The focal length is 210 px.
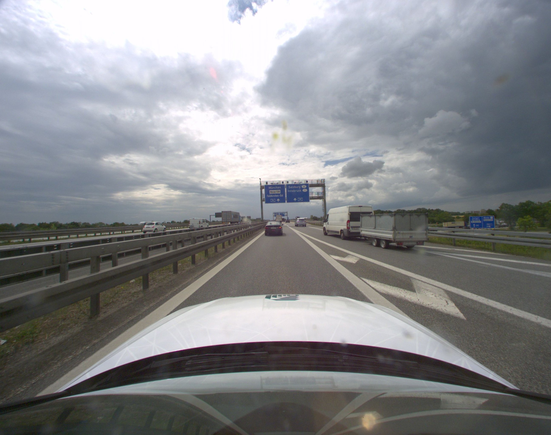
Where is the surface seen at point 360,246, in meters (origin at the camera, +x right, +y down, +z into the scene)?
(4.41, 1.61, 11.24)

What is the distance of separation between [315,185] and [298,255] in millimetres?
40972

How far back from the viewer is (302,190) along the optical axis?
4700cm

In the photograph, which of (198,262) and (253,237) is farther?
(253,237)

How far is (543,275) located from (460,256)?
274cm

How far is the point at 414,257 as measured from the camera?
8049 mm

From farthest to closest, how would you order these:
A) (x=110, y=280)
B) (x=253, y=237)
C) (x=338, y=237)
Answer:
(x=253, y=237) > (x=338, y=237) > (x=110, y=280)

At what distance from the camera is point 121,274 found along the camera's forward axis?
3734 mm

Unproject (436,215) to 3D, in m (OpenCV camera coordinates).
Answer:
(7.11, -0.03, 9.33)

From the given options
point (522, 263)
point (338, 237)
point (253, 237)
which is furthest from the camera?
point (253, 237)

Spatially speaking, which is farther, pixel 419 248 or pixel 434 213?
pixel 419 248

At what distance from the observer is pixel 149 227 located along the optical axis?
26.3 metres

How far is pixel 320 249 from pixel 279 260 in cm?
315

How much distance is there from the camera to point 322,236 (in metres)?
17.2

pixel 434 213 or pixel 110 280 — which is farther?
pixel 434 213

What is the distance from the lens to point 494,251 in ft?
32.0

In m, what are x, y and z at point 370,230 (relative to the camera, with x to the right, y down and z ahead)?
(5.11, 0.77, 11.51)

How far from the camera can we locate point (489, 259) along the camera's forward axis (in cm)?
761

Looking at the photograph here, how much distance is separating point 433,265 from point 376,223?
15.1 ft

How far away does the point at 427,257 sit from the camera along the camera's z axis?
809 cm

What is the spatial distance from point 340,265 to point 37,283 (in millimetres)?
8433

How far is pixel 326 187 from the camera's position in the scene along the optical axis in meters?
47.8

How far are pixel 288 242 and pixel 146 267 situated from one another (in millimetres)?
9393
